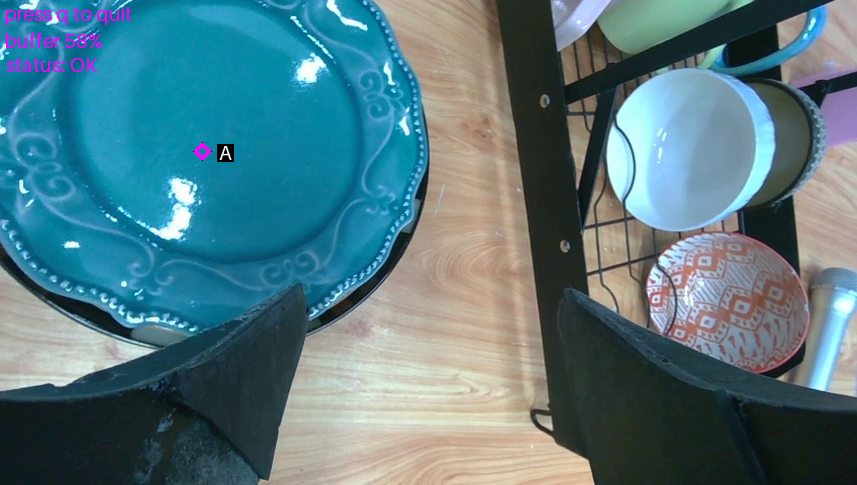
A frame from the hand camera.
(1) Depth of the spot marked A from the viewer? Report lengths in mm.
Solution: 214 millimeters
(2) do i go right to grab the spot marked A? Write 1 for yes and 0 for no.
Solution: 0
